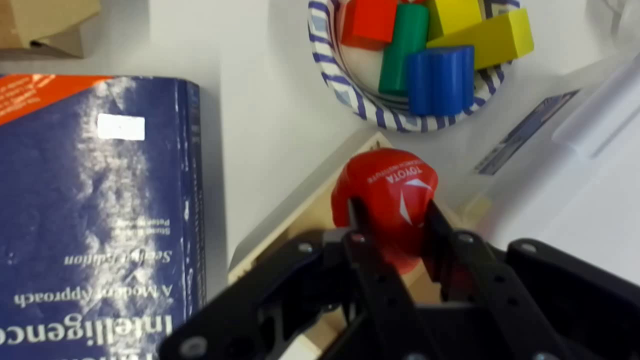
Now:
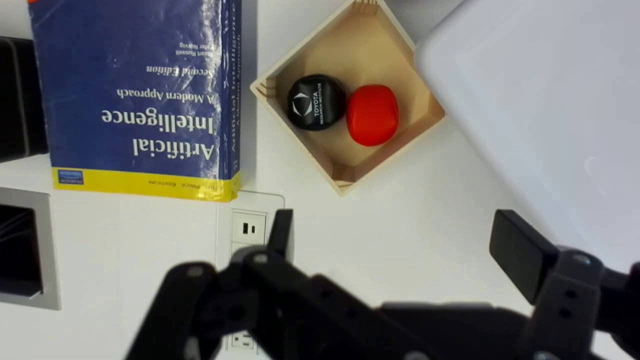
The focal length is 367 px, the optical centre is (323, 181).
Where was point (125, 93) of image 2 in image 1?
[28, 299]
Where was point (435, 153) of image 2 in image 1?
hidden
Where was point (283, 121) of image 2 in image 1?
hidden
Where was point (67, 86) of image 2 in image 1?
out of view
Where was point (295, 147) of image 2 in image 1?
hidden
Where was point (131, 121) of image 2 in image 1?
[39, 337]
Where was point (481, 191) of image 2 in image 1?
hidden
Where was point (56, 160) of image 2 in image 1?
out of view
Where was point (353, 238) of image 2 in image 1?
out of view
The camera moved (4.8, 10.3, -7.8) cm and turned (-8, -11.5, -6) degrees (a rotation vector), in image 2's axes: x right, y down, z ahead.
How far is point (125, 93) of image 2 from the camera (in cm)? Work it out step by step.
In image 1: (28, 299)
Lens distortion: small
Corrected for the turn = (28, 299) rotated by (8, 11.5, 6) degrees = (133, 211)
Parallax in y = 211 - 93 = 118 px
Pixels from centre = 211 - 181 = 30 px
Depth = (focal length * move down - pixels from centre * move ahead) / parallax = (367 * 10.3 - 30 * (-7.8)) / 118 = (3780.1 - (-234)) / 118 = 4014.1 / 118 = 34.0 cm
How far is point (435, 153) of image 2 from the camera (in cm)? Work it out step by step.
In image 1: hidden, so can't triangulate
Depth by eye ~ 37.8 cm
